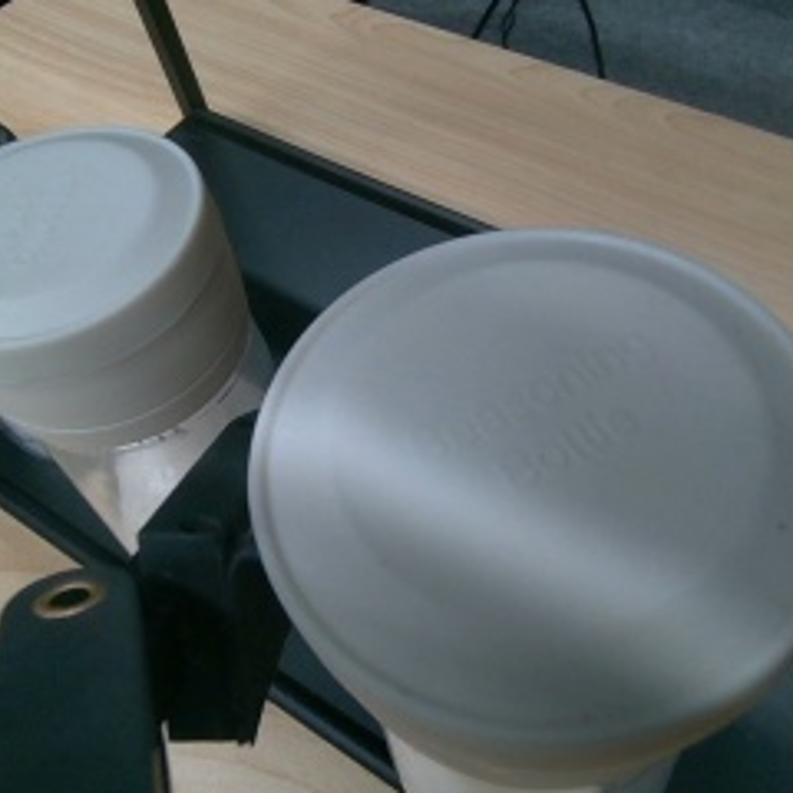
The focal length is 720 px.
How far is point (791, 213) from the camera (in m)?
0.330
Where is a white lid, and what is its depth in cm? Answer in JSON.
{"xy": [553, 470], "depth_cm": 6.5}
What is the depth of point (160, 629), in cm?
7.0
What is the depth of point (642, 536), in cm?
6.1
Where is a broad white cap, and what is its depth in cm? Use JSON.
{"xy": [64, 289], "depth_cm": 11.6}
